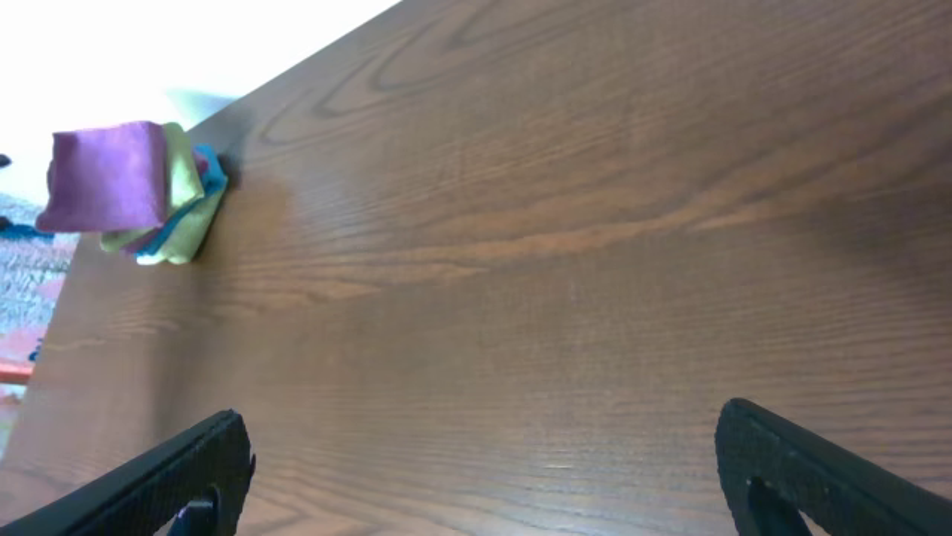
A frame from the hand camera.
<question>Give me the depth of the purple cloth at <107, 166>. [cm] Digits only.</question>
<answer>57.4</answer>
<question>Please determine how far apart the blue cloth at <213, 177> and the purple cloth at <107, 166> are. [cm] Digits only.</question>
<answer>11.3</answer>
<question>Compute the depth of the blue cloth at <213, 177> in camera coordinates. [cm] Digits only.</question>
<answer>63.0</answer>
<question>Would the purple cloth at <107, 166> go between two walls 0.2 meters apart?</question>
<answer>yep</answer>
